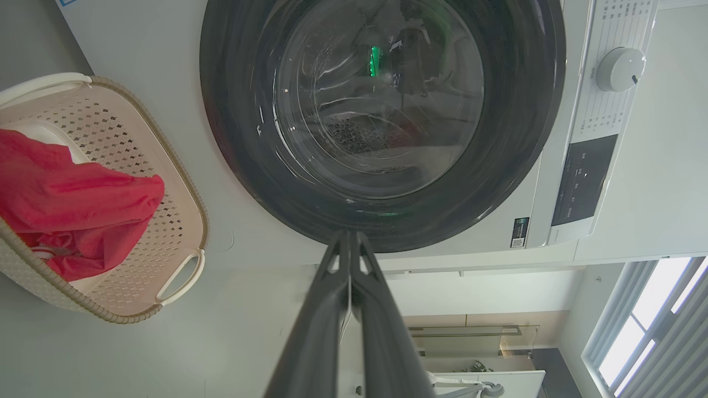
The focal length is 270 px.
- hey which is further back, the point at (586, 161) or the point at (275, 245)
Tell me briefly.
- Looks like the point at (275, 245).
- Which is closer to the camera if you compare the point at (481, 158) and the point at (536, 30)? Answer in a sentence.
- The point at (536, 30) is nearer the lens.
- Estimate the distance between the camera and the point at (495, 200). Roughly is fine. Tell me briefly.
- 37 centimetres.
- In this picture, how far from the camera is the point at (93, 373)? Roughly is fine. Tell me briefly.
- Somewhere near 39 centimetres.
